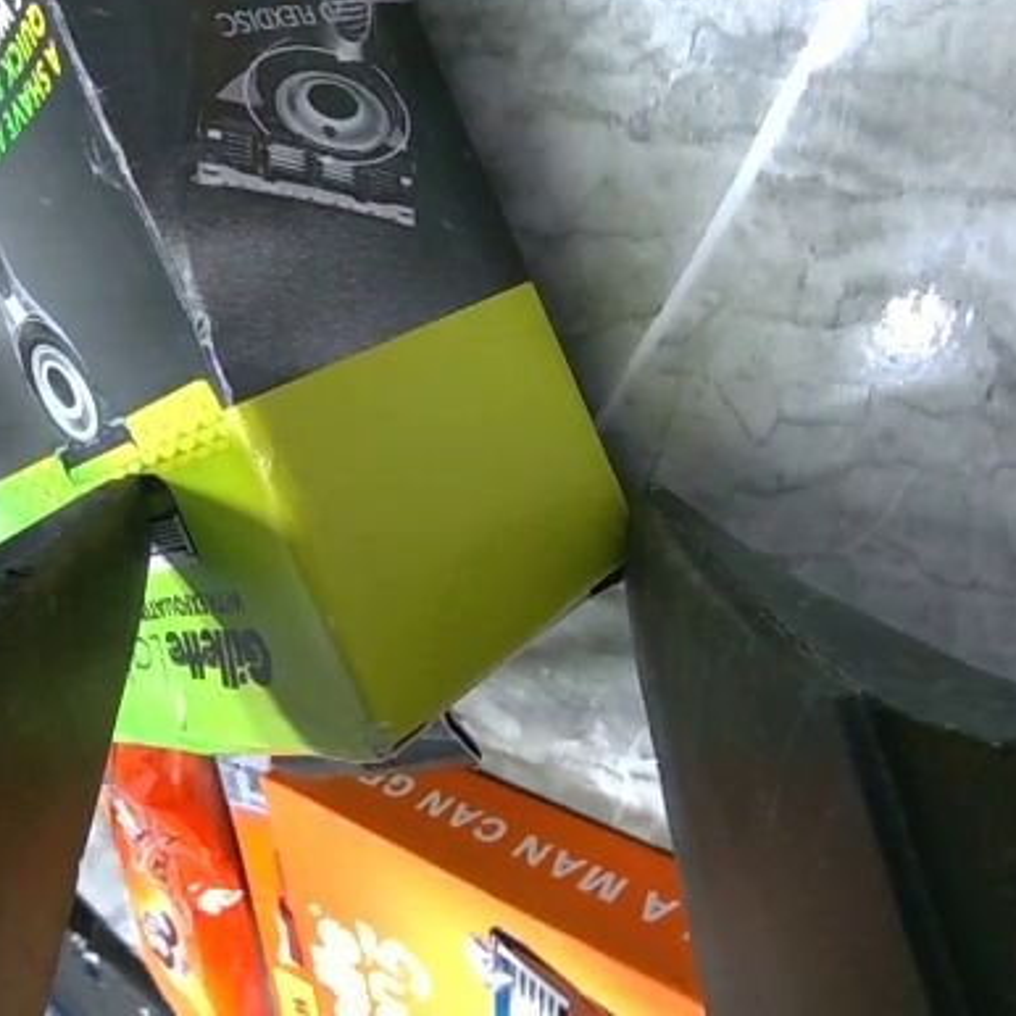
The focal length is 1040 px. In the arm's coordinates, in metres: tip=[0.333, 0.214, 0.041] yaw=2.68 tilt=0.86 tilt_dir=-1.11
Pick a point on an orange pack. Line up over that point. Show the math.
Orange pack: at (440, 890)
Where the gripper would land: (380, 507)
Error right in the image ≈ 0.006 m
Error up in the image ≈ -0.076 m
Image right, in the arm's axes = (cos(yaw), sin(yaw)) = (cos(2.68), sin(2.68)) = (-0.895, 0.445)
Image up, in the arm's axes = (-sin(yaw), cos(yaw)) = (-0.445, -0.895)
Move = error right × image right + error up × image up = 0.006 × (-0.895, 0.445) + (-0.076) × (-0.445, -0.895) = (0.028, 0.071) m
Goal = tip + move = (0.333, 0.214) + (0.028, 0.071) = (0.361, 0.285) m
Distance to move = √(0.028² + 0.071²) = 0.076 m
Lined up already (within 0.02 m)? 0.076 ≥ 0.02, so no
